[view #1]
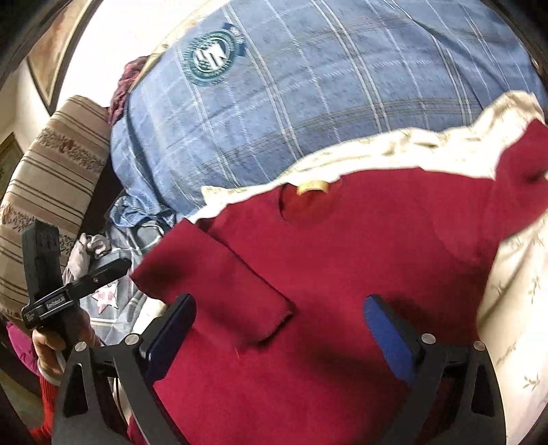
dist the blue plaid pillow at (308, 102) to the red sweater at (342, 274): 10.7 inches
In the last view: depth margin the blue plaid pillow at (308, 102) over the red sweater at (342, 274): 4.3 inches
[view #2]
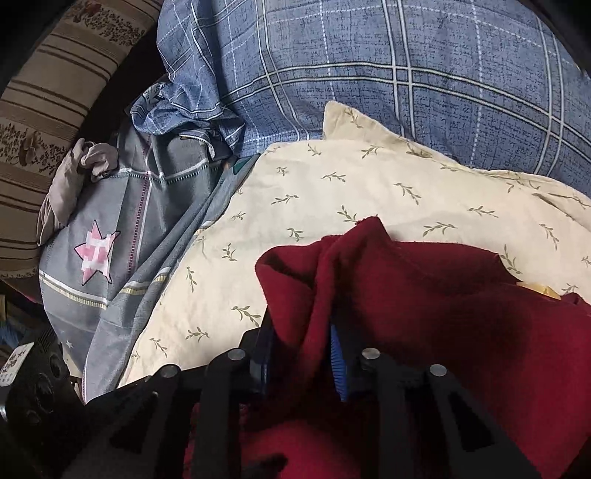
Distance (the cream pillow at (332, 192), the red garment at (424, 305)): 5.1 inches
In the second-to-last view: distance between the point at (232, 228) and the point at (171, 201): 11.9 inches
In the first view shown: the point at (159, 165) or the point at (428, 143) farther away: the point at (159, 165)
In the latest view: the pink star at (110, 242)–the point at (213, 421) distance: 12.7 inches
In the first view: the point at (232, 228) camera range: 12.5 inches
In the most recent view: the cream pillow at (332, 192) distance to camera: 7.8 inches
